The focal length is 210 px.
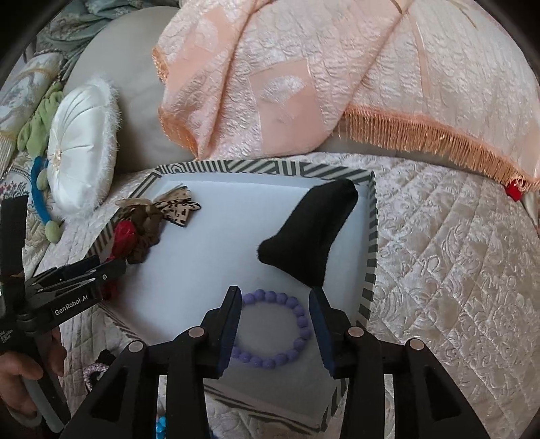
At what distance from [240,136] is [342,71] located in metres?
0.189

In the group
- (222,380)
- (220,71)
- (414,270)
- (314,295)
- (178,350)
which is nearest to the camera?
(178,350)

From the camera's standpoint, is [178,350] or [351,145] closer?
[178,350]

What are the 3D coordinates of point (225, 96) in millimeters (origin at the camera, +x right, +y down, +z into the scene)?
(-74, -227, 268)

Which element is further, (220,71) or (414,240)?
(220,71)

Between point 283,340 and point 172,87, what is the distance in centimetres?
37.4

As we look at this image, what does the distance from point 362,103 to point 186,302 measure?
12.08 inches

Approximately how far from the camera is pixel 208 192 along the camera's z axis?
10.75 inches

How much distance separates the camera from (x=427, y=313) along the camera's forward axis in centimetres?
12.8

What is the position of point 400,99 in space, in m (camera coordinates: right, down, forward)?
(0.163, -0.177, 0.180)

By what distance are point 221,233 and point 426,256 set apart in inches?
8.35

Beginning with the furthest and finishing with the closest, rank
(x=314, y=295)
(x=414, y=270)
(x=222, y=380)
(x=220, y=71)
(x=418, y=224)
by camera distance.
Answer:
(x=220, y=71) > (x=418, y=224) > (x=414, y=270) > (x=222, y=380) > (x=314, y=295)

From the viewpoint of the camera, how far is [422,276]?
0.148 m

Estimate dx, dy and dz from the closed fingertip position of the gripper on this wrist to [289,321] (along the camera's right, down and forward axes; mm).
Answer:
(12, 26, 21)

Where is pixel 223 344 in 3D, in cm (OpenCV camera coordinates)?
(-1.9, 4.2, 7.4)

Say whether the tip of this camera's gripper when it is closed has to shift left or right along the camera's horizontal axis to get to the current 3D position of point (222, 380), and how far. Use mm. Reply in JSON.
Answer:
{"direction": "left", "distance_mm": 39}

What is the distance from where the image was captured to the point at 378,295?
0.151 m

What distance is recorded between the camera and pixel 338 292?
0.511 feet

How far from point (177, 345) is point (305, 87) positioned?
287mm

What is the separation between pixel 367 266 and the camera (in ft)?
0.475

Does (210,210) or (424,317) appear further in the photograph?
(210,210)

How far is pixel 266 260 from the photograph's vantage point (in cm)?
16.7

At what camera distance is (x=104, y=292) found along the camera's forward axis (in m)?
0.169

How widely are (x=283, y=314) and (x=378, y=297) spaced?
0.260 feet

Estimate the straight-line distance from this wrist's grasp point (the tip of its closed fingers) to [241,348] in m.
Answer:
0.054

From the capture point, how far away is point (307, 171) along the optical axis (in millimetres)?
221

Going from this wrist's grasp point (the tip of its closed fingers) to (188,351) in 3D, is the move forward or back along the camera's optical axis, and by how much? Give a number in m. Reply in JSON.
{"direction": "back", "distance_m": 0.066}
